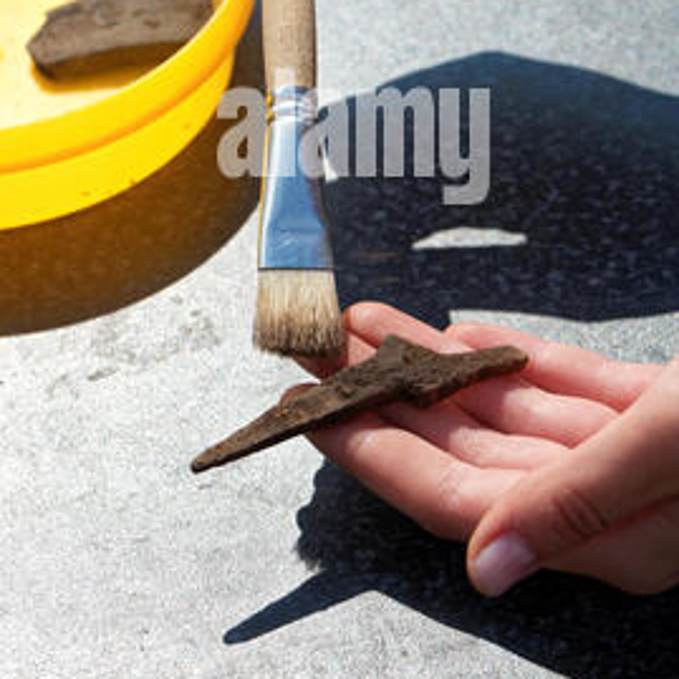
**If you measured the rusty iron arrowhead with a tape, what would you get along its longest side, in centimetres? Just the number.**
8.7

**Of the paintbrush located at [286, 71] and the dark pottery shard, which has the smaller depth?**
paintbrush

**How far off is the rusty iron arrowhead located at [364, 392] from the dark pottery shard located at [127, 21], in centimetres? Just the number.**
18.0

